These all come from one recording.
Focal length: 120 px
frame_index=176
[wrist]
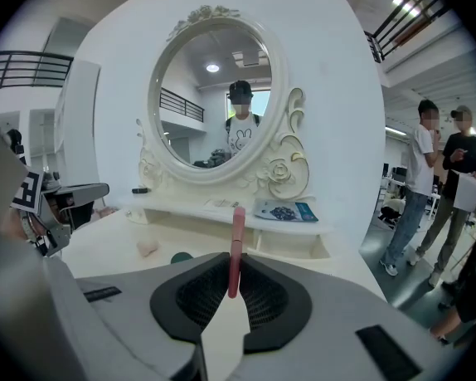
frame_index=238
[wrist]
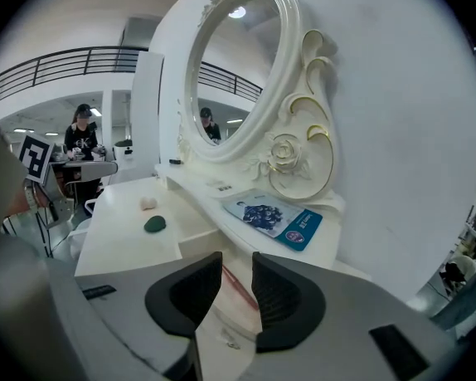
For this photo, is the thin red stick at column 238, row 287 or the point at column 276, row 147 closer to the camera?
the thin red stick at column 238, row 287
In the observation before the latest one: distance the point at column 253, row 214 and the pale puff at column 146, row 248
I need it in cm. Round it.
28 cm
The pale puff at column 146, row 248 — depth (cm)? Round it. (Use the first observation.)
26 cm
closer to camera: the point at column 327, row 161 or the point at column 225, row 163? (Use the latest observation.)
the point at column 327, row 161
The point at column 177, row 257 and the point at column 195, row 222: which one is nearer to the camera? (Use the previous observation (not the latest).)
the point at column 177, row 257
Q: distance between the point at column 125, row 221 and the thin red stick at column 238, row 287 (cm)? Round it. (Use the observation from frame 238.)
33 cm
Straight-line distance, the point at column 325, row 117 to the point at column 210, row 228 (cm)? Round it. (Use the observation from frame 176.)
49 cm
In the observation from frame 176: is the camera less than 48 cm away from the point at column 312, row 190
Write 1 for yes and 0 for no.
1
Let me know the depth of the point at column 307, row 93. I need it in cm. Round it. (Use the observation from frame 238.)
16 cm
